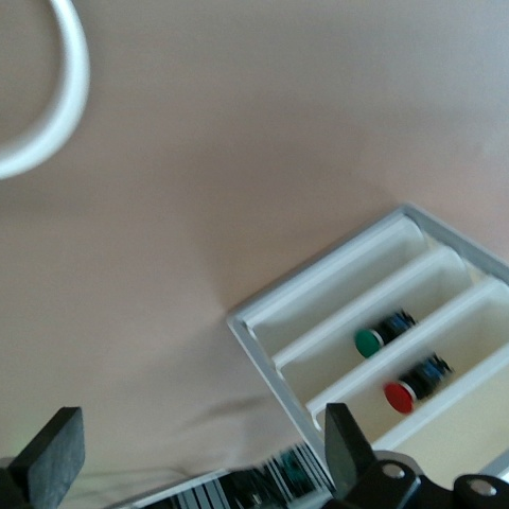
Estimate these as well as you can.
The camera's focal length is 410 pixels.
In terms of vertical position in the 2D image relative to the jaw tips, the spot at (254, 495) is further down.
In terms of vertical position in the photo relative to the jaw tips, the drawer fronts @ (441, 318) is further up.
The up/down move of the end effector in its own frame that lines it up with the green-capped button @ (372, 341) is 6.4 centimeters down.
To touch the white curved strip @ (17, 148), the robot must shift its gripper 14.4 centimeters left, 12.9 centimeters up and 14.0 centimeters forward.
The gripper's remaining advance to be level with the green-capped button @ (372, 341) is 31.6 centimeters.
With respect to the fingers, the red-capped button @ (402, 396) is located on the right.
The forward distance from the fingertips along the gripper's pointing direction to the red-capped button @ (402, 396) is 28.0 centimeters.
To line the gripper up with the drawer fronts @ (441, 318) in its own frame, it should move 23.2 centimeters right and 2.5 centimeters down.
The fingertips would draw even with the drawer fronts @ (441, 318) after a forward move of 26.9 centimeters.
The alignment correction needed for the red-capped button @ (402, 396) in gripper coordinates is 19.8 centimeters right and 11.5 centimeters down.
